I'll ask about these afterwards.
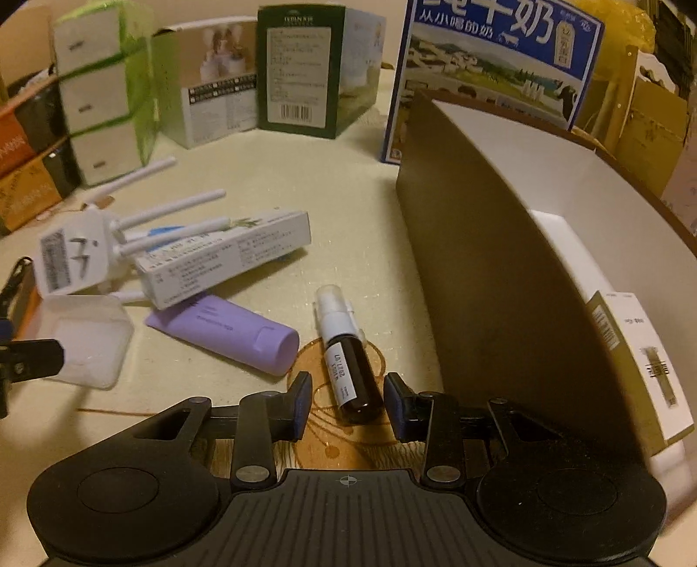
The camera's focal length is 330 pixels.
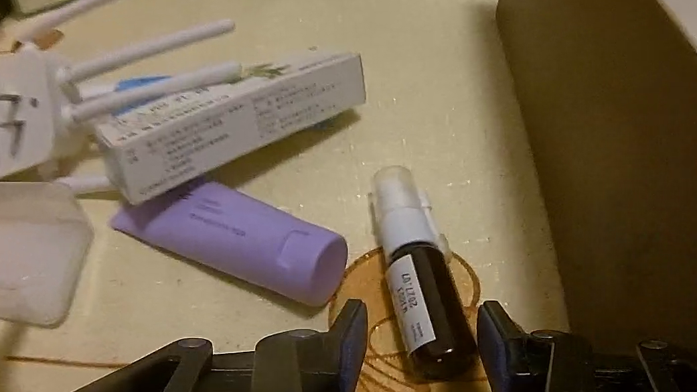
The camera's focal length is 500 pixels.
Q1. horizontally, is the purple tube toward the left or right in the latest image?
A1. Left

